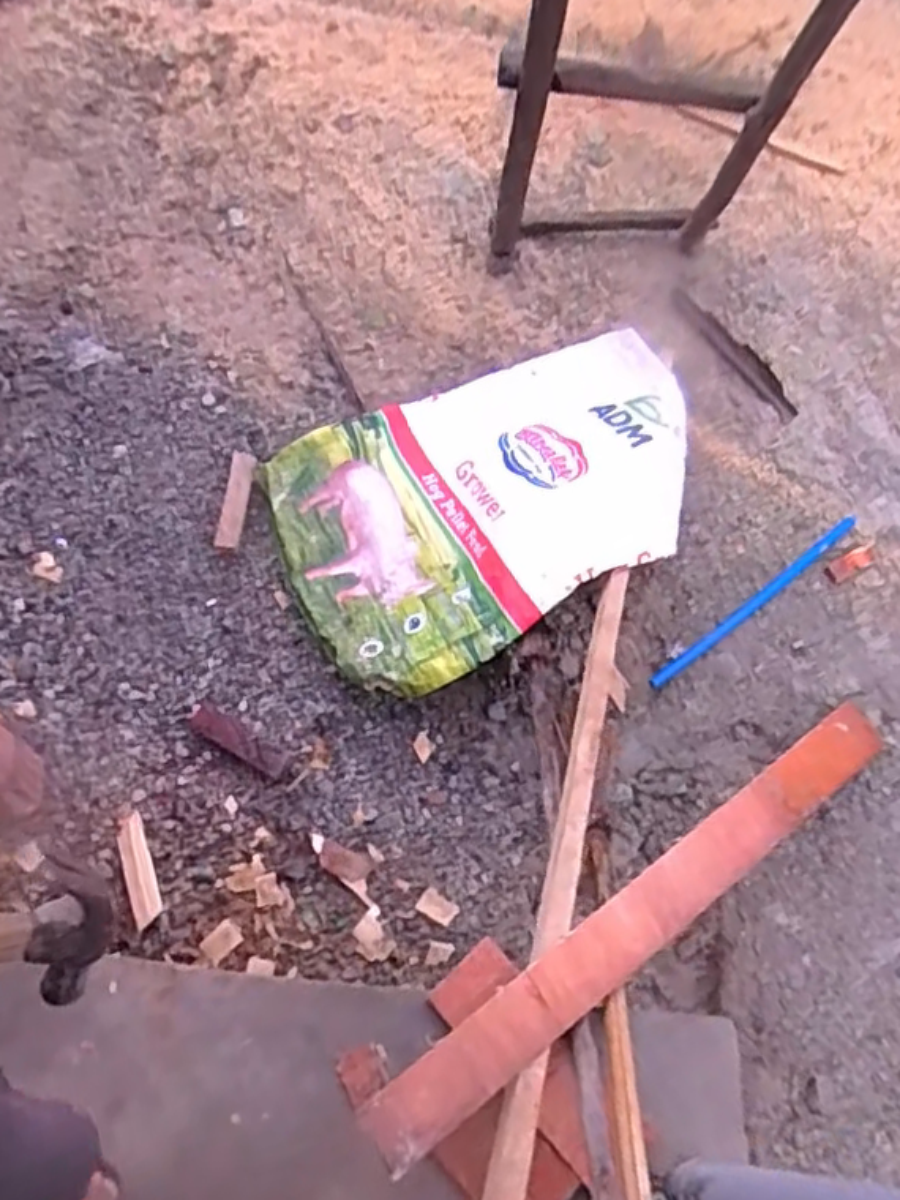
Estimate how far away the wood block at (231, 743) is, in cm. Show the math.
Opposite edges: (192, 712), (287, 770)
True size ≈ 20.4 cm
Size in the image = sqrt((287 - 192)^2 + (770 - 712)^2) = 111 px
Focal length ≈ 910 px
Depth = focal length * true size / size in the image = 910 * 20.4 / 111 = 167.2 cm
